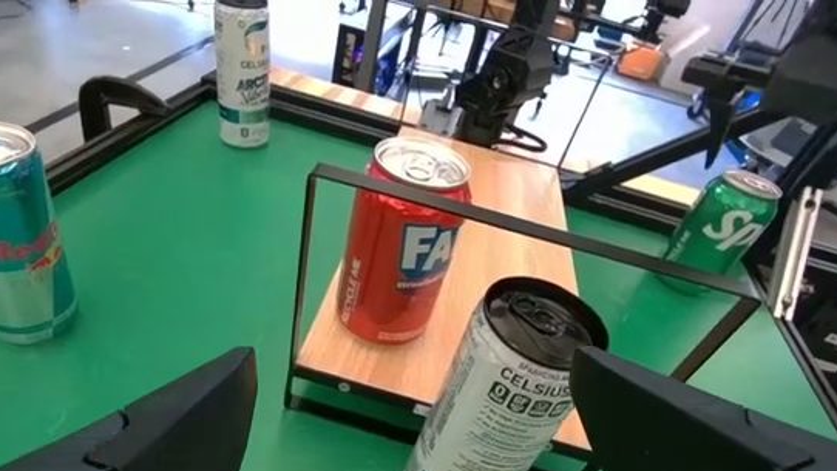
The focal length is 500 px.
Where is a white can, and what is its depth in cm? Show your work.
Position in the image: (257, 85)
Opposite edges: (216, 74), (267, 73)
Apparent size = sqrt((267 - 216)^2 + (74 - 73)^2) = 51 px
Actual size ≈ 5.4 cm
Depth = focal length * actual size / apparent size = 500 * 5.4 / 51 = 52.9 cm
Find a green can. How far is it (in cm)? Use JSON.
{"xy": [729, 216], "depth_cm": 47.6}
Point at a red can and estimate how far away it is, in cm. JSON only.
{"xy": [400, 233], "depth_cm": 26.5}
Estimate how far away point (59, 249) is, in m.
0.317
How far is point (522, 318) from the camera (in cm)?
20.7
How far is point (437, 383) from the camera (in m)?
0.316
